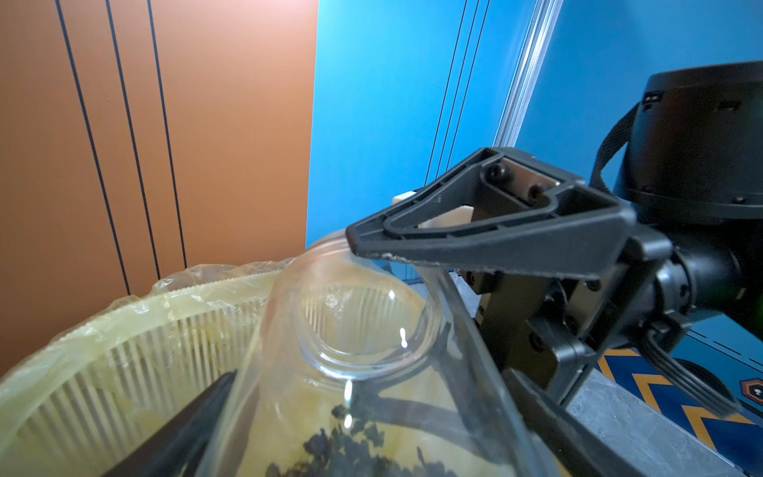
left or right of the gripper, the cream slatted bin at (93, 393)?
left
what is distance of the cream slatted bin to the camera
0.148 m
Estimate the vertical offset, in the gripper's frame, from the end-effector axis to the cream slatted bin.
0.053 m down
